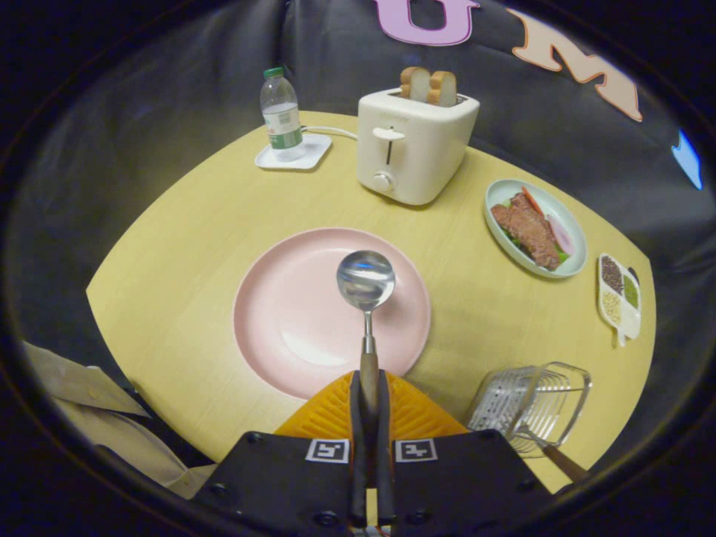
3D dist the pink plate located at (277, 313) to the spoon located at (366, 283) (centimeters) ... 13.5
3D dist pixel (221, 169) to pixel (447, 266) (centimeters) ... 49.5
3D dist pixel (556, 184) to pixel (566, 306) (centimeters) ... 43.3
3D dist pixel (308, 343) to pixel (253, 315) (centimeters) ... 7.1
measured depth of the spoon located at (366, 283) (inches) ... 7.0
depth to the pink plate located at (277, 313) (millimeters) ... 260
